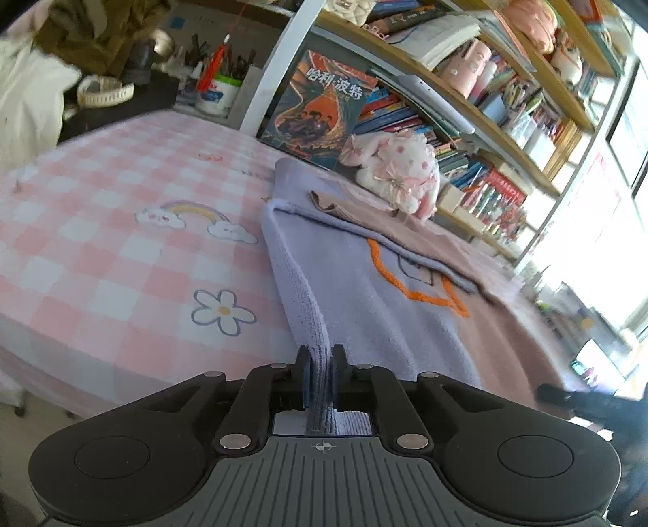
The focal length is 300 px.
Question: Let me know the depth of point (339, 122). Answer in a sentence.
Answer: Point (339, 122) has a depth from the camera of 56.8cm.

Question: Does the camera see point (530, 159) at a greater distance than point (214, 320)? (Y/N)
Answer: Y.

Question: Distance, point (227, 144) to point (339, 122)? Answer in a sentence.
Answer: The estimated distance from point (339, 122) to point (227, 144) is 24.3cm.

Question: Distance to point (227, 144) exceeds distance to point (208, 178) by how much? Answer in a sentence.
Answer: The camera's distance to point (227, 144) is greater than its distance to point (208, 178) by 14.5cm.

